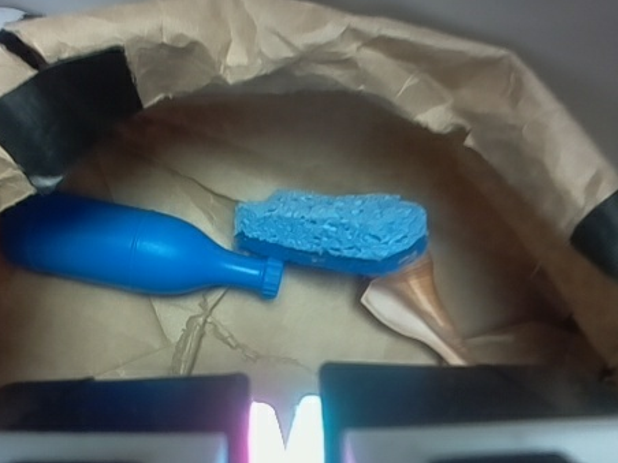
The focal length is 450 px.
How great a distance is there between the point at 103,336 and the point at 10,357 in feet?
0.138

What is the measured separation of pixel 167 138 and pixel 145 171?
18mm

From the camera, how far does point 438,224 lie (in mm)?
211

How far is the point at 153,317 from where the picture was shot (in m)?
0.191

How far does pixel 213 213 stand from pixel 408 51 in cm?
10.8

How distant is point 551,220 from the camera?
12.3cm

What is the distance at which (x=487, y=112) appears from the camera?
0.127m

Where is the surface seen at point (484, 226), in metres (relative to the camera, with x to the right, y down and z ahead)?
(0.080, -0.003, 0.210)

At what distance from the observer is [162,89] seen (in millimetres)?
121

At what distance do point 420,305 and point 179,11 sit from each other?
14.3 centimetres

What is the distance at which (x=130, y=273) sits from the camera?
6.61 inches

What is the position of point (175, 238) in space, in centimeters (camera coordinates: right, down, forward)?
(-5.1, 0.2, 16.9)

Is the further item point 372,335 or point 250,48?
point 372,335

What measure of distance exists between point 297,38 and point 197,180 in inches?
3.73

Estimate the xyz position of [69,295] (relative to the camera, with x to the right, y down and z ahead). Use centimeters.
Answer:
(-10.5, 2.8, 18.7)

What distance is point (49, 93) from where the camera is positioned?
104 mm

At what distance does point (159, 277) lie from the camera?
0.556 ft

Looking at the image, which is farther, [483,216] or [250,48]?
[483,216]

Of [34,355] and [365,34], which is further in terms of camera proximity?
[34,355]

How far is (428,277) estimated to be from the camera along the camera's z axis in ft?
0.633

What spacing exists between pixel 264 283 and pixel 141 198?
0.232 feet
